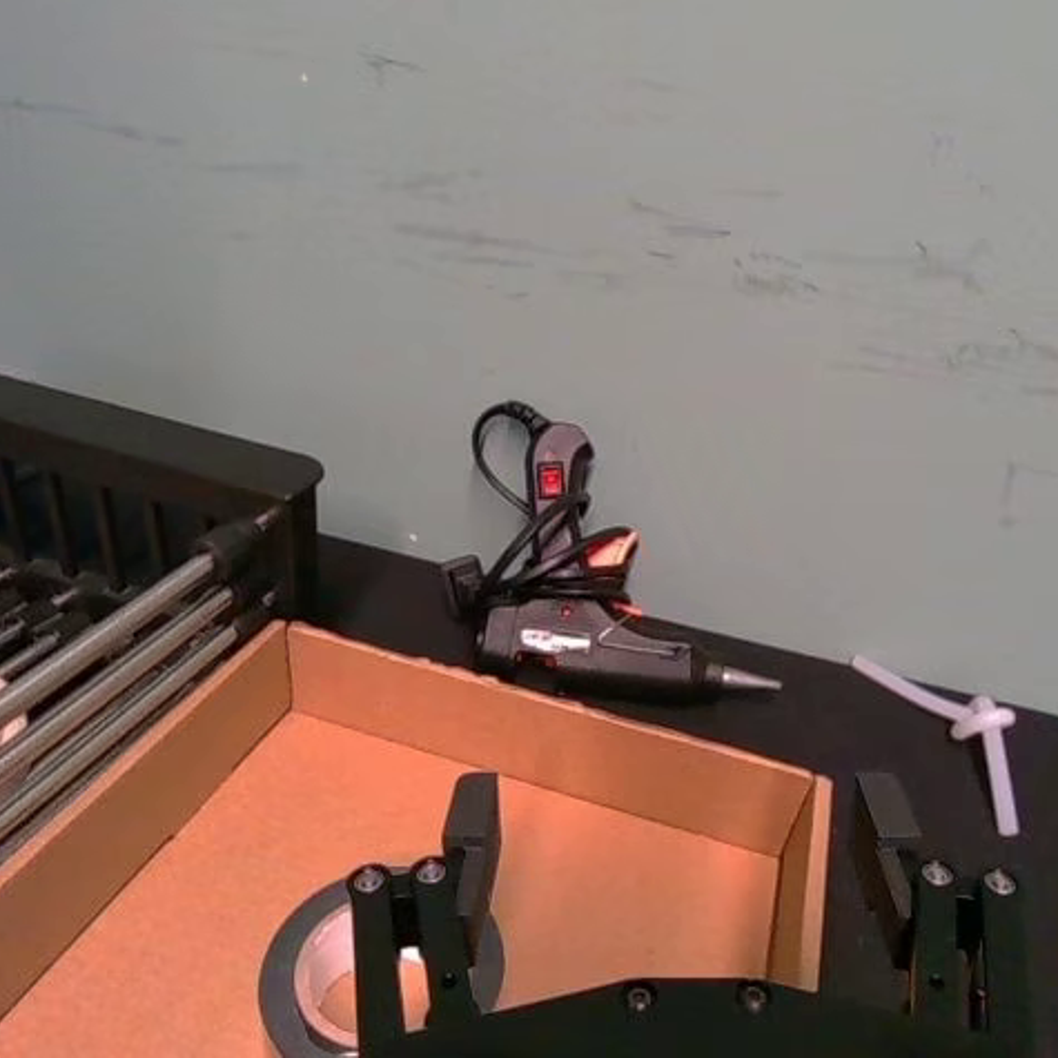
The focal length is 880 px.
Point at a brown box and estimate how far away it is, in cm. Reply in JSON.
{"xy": [664, 856], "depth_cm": 29.6}
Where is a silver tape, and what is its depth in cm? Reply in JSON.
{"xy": [312, 947], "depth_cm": 22.0}
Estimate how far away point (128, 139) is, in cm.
37.4
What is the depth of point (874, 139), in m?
0.300
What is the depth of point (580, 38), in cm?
30.9
